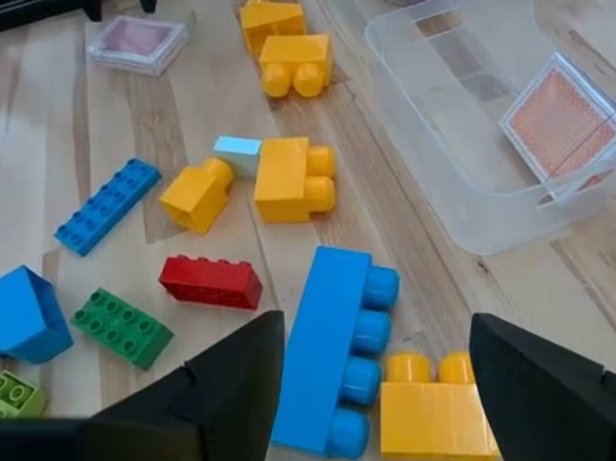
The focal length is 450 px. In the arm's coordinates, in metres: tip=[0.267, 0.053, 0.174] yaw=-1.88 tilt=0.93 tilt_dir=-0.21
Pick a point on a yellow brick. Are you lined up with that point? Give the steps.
Yellow brick: pixel (435, 410)
Where the gripper would land if it went straight down: (393, 446)
Offset right in the image ≈ 0.024 m
Offset up in the image ≈ 0.017 m
Image right, in the arm's axes = (cos(yaw), sin(yaw)) = (cos(-1.88), sin(-1.88)) = (-0.304, -0.953)
Image up, in the arm's axes = (-sin(yaw), cos(yaw)) = (0.953, -0.304)
Move = offset right · image right + offset up · image up = 0.024 · (-0.304, -0.953) + 0.017 · (0.953, -0.304) = (0.009, -0.028) m
Target = tip + move = (0.267, 0.053) + (0.009, -0.028) = (0.276, 0.025) m
Length of the move = √(0.009² + (-0.028)²) = 0.029 m
Lined up (within 0.02 m)? 0.029 ≥ 0.02, so no
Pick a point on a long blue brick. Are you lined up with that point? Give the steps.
Long blue brick: pixel (336, 348)
Where the gripper would land if it went straight down: (393, 446)
Offset right in the image ≈ -0.031 m
Offset up in the image ≈ 0.055 m
Image right, in the arm's axes = (cos(yaw), sin(yaw)) = (cos(-1.88), sin(-1.88)) = (-0.304, -0.953)
Image up, in the arm's axes = (-sin(yaw), cos(yaw)) = (0.953, -0.304)
Move = offset right · image right + offset up · image up = -0.031 · (-0.304, -0.953) + 0.055 · (0.953, -0.304) = (0.062, 0.013) m
Target = tip + move = (0.267, 0.053) + (0.062, 0.013) = (0.329, 0.066) m
Length of the move = √(0.062² + 0.013²) = 0.063 m
Lined up (within 0.02 m)? 0.063 ≥ 0.02, so no
